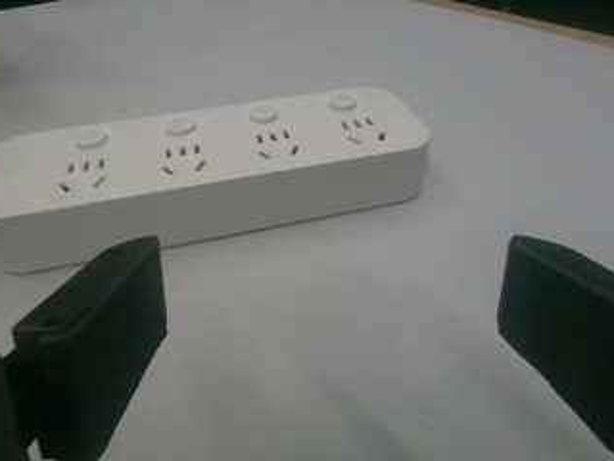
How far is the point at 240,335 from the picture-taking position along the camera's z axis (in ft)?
0.502

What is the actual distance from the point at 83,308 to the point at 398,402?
10.5cm

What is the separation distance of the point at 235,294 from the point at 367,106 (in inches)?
4.71

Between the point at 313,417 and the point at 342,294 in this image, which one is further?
the point at 342,294

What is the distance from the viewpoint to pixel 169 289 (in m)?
0.168

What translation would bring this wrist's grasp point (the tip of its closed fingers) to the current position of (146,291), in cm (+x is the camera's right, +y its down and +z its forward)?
(-3.6, 0.6, -3.0)

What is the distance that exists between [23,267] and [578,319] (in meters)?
0.191

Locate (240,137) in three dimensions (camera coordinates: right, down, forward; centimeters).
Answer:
(-3.1, -4.4, 19.6)

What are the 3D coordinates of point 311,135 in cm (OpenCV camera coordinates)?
(0.2, -4.5, 19.6)

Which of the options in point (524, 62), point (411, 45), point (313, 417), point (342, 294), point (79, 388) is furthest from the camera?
point (411, 45)

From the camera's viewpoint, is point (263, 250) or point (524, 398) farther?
point (263, 250)

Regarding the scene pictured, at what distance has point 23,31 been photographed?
40.7cm

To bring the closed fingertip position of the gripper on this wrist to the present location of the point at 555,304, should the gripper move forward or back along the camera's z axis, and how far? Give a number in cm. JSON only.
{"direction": "back", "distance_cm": 3.1}

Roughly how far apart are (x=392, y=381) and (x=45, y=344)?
11.2cm

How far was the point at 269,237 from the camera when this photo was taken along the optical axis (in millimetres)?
191

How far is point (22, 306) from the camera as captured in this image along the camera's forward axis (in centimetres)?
16.0

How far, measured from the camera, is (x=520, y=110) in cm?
28.4

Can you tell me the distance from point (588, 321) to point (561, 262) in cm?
1.2

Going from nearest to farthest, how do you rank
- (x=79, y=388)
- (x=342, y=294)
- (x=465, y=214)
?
1. (x=79, y=388)
2. (x=342, y=294)
3. (x=465, y=214)

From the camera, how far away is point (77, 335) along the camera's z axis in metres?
0.060

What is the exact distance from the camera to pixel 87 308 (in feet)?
0.212

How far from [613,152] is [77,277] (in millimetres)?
284

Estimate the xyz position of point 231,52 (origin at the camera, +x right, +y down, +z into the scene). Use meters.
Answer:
(-0.067, -0.156, 0.363)

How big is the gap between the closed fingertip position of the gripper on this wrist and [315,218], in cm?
8.5

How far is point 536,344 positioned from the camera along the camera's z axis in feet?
0.287

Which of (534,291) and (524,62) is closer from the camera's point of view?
(534,291)

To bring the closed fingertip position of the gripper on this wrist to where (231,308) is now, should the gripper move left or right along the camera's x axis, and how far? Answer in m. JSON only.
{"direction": "left", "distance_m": 0.033}
